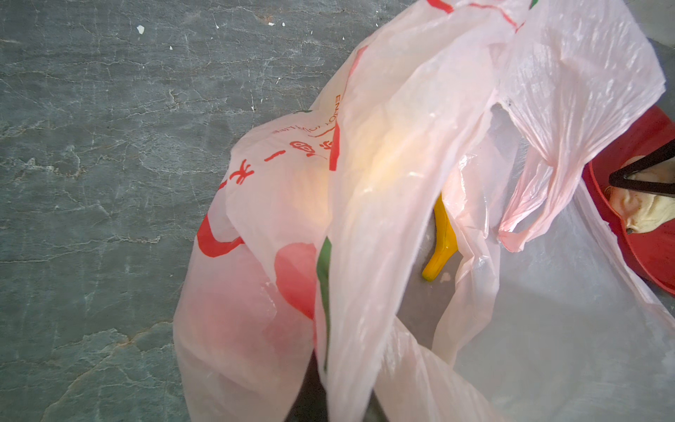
[request] Give an estimate of the distance between the spot at (542, 374) and the banana located at (444, 241). I need it in centimeters.
[reply] around 14.7 cm
[request] Seen from the camera, which is farther off, the spot at (367, 390) or the spot at (62, 382)?
[reply] the spot at (62, 382)
[request] So how far away from us is the banana located at (444, 241) in this picture (centimeters)?
[reply] around 22.9 cm
[request] How much distance separates the camera from the spot at (563, 65) (centimeters)?
[reply] around 13.5 cm
